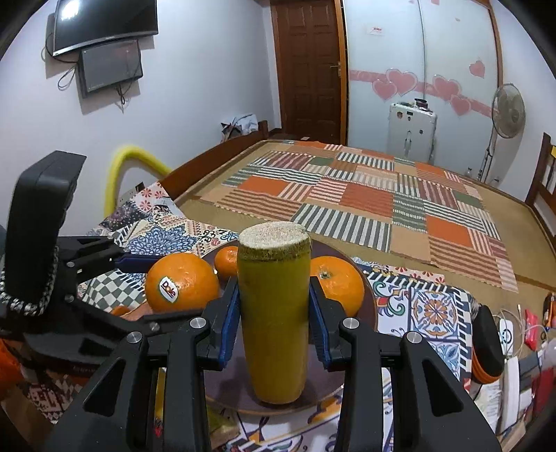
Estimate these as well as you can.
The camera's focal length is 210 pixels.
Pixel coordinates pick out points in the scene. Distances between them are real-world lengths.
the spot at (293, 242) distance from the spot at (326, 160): 37.9 in.
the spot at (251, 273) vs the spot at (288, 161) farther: The spot at (288, 161).
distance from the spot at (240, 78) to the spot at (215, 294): 90.1 in.
